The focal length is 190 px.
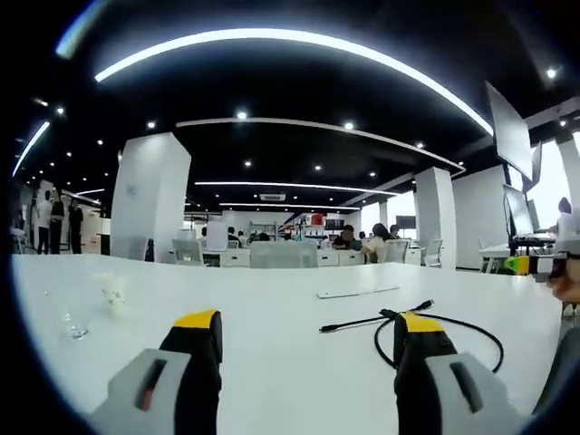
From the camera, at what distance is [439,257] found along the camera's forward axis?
3005 mm

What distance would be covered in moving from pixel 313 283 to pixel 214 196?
5.566 m

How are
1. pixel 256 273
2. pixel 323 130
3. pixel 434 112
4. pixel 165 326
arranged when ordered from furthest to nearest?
pixel 323 130 > pixel 434 112 > pixel 256 273 > pixel 165 326

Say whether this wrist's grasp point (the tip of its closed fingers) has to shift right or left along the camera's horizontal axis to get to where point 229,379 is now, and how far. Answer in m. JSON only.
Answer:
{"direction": "left", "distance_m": 0.089}

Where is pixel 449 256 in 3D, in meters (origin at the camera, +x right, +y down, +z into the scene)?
(3.321, 0.792, 3.448)

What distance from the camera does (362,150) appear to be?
3.866 metres

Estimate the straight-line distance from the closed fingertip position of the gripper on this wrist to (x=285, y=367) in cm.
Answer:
16.5

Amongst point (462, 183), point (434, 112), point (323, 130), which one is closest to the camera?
point (434, 112)

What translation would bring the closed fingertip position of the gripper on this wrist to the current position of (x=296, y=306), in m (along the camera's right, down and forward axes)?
(-0.019, 0.168, 0.339)

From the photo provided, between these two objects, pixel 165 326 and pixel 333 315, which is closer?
pixel 165 326

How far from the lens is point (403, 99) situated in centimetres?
213.1

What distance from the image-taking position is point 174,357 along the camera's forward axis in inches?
2.12

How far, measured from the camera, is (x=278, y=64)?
5.561ft

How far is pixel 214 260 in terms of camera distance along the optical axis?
2.505 m

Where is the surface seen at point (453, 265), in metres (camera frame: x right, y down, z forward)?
(3.547, 1.036, 3.470)

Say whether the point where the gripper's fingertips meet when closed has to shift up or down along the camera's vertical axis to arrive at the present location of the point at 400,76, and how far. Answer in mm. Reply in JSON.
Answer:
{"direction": "up", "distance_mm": 1943}

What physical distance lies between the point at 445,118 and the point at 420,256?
250.0cm

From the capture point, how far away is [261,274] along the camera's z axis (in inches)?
35.57

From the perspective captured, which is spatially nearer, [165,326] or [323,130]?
[165,326]

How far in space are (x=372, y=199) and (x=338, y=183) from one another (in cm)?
129.0

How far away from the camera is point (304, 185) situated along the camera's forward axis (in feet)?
17.590

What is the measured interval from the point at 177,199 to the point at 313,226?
3.753 meters

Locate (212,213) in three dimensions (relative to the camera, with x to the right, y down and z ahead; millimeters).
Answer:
(-2910, -289, 5499)

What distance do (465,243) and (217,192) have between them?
724.3 cm

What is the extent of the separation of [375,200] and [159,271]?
242.12 inches

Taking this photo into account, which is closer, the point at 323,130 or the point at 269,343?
the point at 269,343

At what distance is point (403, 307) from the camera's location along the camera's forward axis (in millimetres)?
397
